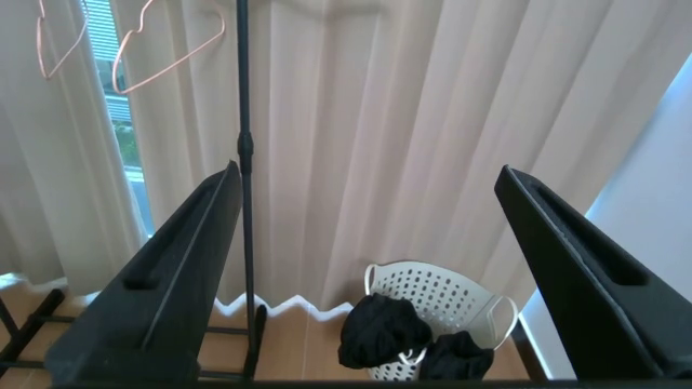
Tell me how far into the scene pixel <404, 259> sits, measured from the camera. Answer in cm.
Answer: 126.5 cm
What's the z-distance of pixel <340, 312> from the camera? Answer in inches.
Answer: 56.1 in
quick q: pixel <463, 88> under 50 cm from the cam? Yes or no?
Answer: No
